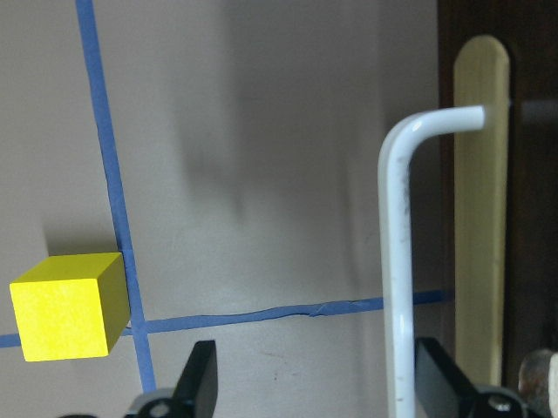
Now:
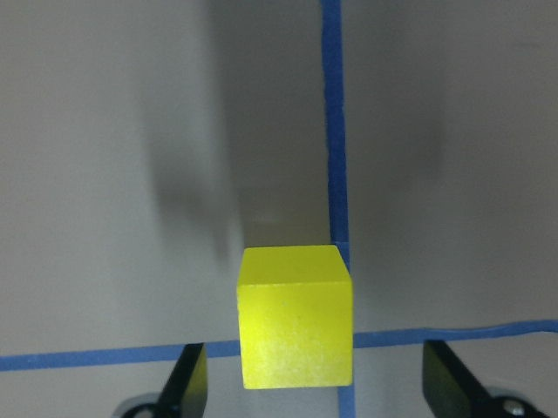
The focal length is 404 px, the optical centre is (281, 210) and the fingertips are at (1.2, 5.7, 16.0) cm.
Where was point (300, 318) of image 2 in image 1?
[61, 306]
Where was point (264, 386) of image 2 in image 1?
[42, 359]
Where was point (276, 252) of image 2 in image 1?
[68, 259]
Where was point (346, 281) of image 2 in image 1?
[93, 278]
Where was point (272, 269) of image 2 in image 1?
[50, 271]
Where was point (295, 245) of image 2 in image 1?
[88, 253]
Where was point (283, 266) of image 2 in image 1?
[60, 269]
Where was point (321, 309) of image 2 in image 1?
[76, 299]
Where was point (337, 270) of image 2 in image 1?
[98, 270]
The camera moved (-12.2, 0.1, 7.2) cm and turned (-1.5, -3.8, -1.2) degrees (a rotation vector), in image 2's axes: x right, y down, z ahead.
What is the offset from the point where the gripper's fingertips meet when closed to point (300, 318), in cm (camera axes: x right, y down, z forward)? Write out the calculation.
Match in image 1: (61, 306)
Lens distortion: small
With the camera's turn undone = (61, 306) rotated by (1.5, 3.8, 1.2) degrees = (94, 288)
Parallax in x = 94 - 300 = -206 px
Pixels from centre = 94 - 281 = -187 px
Depth = (focal length × move right - pixels from centre × move ahead) / parallax = (404 × (-12.2) - (-187) × 7.2) / (-206) = (-4928.8 - (-1346.4)) / (-206) = -3582.4 / (-206) = 17.4 cm
Right of the camera = (x - centre x) × depth / focal length = (300 - 281) × 17.4 / 404 = 0.8 cm
Down from the camera = (y - centre y) × depth / focal length = (318 - 210) × 17.4 / 404 = 4.7 cm
From the fingertips = (right, down, depth) - fingertips = (0.8, 4.7, 17.4) - (1.2, 5.7, 16.0) = (-0.4, -1.0, 1.4) cm
Between the fingers? maybe
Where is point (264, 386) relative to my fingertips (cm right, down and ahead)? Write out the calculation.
Match in image 1: (42, 359)
Lens distortion: small
With the camera's turn undone = (42, 359) rotated by (1.5, 3.8, 1.2) degrees = (76, 338)
Parallax in x = 76 - 264 = -188 px
Pixels from centre = 76 - 281 = -205 px
Depth = (focal length × move right - pixels from centre × move ahead) / parallax = (404 × (-12.2) - (-205) × 7.2) / (-188) = (-4928.8 - (-1476)) / (-188) = -3452.8 / (-188) = 18.4 cm
Right of the camera = (x - centre x) × depth / focal length = (264 - 281) × 18.4 / 404 = -0.8 cm
Down from the camera = (y - centre y) × depth / focal length = (386 - 210) × 18.4 / 404 = 8.0 cm
From the fingertips = (right, down, depth) - fingertips = (-0.8, 8.0, 18.4) - (1.2, 5.7, 16.0) = (-2.0, 2.3, 2.4) cm
Between the fingers? no
